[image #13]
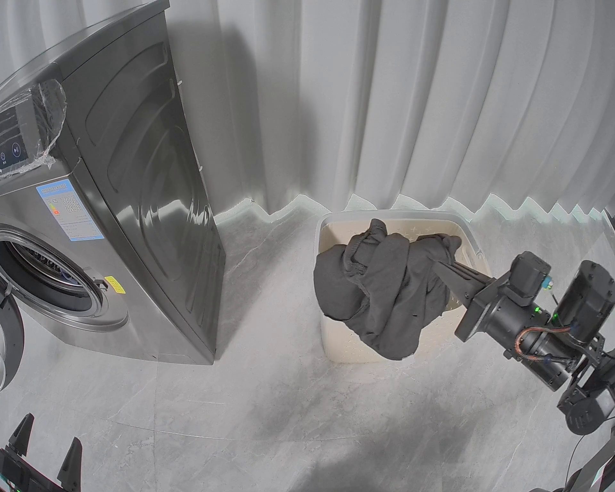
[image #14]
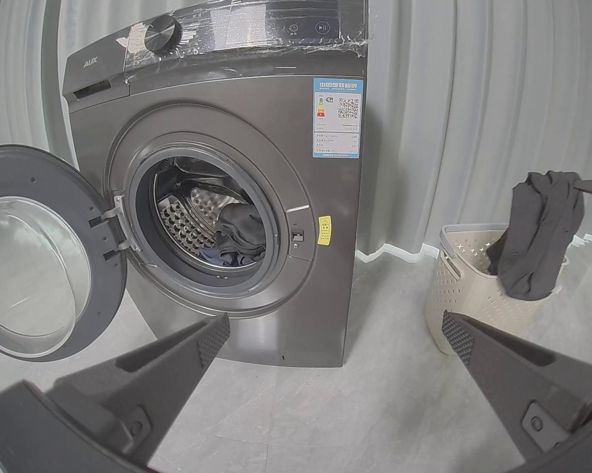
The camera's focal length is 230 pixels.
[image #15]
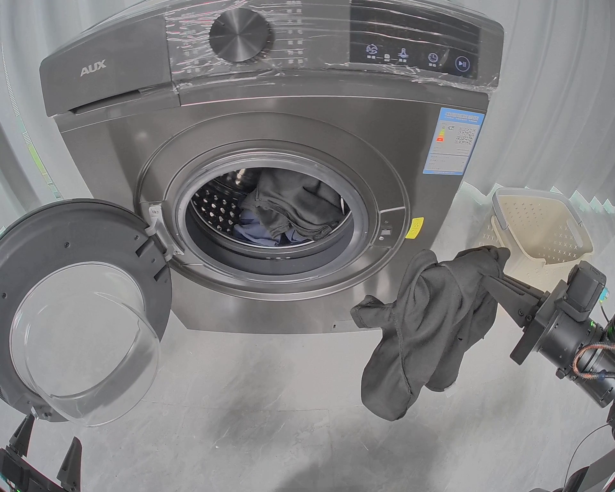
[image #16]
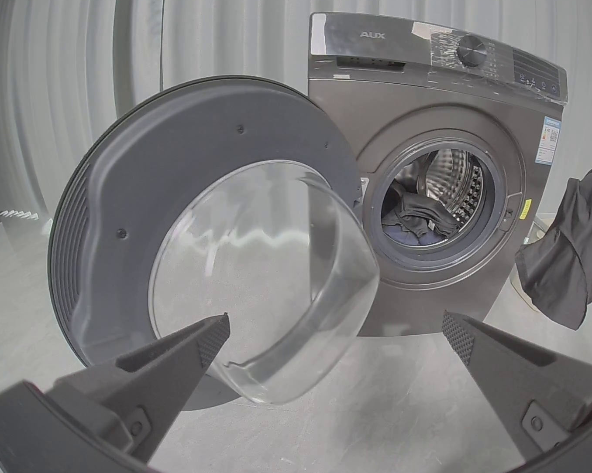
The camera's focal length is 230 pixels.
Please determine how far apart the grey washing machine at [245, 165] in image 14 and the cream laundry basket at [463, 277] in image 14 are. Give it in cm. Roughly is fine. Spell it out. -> Fifty-five centimetres.
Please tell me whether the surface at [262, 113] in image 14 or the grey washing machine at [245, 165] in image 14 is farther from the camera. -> The grey washing machine at [245, 165] in image 14.
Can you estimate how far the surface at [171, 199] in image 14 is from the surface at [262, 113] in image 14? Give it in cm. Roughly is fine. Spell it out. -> Fifty-six centimetres.
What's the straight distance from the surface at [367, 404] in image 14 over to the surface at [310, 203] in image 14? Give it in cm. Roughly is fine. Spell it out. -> Fifty-six centimetres.
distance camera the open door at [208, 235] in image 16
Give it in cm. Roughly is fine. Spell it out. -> Twenty-one centimetres.
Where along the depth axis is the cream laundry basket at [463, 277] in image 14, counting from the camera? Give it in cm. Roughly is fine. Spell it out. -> Forty-seven centimetres.
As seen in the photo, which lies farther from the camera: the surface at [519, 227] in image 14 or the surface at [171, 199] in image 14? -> The surface at [171, 199] in image 14.
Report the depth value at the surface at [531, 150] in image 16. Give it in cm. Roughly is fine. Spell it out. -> Thirty-one centimetres.
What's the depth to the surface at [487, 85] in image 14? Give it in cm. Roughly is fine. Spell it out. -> Fifty-seven centimetres.
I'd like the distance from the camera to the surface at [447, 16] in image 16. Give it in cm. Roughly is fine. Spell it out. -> Fifty-one centimetres.
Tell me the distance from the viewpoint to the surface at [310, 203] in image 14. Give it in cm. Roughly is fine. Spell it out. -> Thirty-five centimetres.
